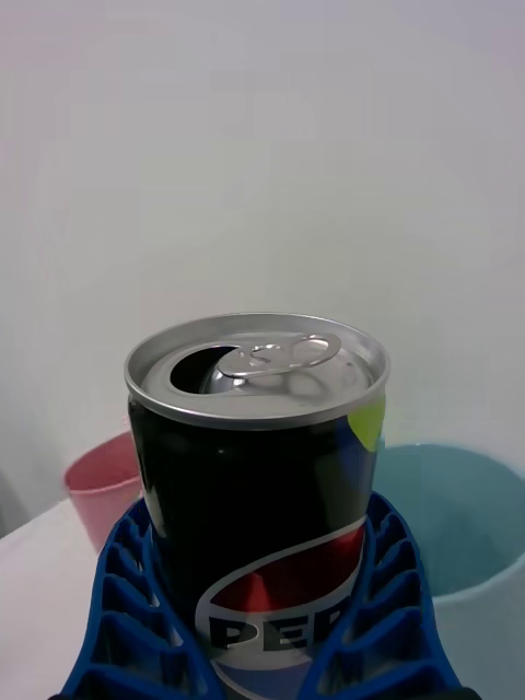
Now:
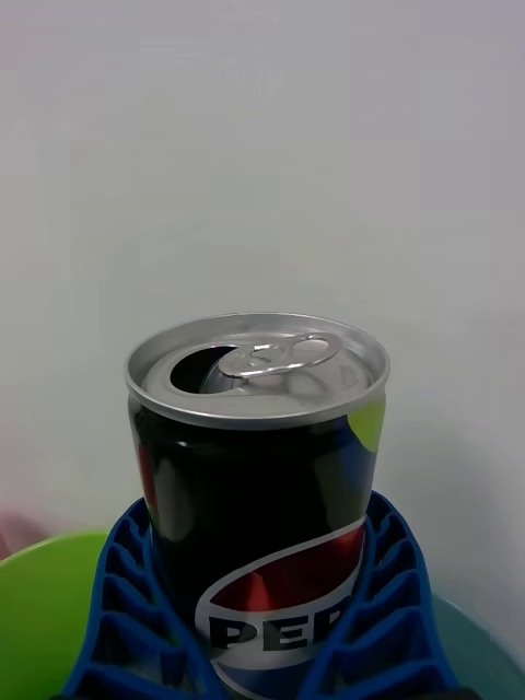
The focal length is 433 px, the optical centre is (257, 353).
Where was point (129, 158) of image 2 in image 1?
[311, 194]
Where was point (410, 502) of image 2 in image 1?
[472, 403]
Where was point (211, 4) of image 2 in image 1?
[366, 115]
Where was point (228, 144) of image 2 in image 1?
[370, 188]
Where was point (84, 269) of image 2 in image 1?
[275, 258]
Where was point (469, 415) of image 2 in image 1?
[508, 343]
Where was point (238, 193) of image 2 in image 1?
[375, 214]
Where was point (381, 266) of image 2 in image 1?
[456, 255]
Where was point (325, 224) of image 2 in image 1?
[424, 232]
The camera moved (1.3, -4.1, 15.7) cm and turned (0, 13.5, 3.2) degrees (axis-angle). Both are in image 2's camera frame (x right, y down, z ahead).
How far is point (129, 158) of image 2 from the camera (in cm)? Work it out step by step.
Match in image 1: (311, 194)
Lens distortion: small
With the camera's turn undone = (311, 194) rotated by (0, -13.5, -3.2) degrees = (200, 194)
Shift in x = 200 − 129 = 71 px
Pixels from centre = 200 − 257 = -57 px
Depth = (focal length × move right − pixels from centre × move ahead) ÷ shift = (433 × 1.3 − (-57) × 15.7) ÷ 71 = (562.9 − (-894.9)) ÷ 71 = 1457.8 ÷ 71 = 20.5 cm
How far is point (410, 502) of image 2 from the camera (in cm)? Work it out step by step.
Match in image 1: (472, 403)
Lens distortion: small
With the camera's turn undone = (472, 403) rotated by (0, -13.5, -3.2) degrees = (358, 391)
Shift in y = 391 − 502 = -111 px
Pixels from centre = 391 − 353 = 38 px
Depth = (focal length × move down − pixels from centre × move ahead) ÷ shift = (433 × (-4.1) − 38 × 15.7) ÷ (-111) = (-1775.3 − 596.6) ÷ (-111) = -2371.9 ÷ (-111) = 21.4 cm
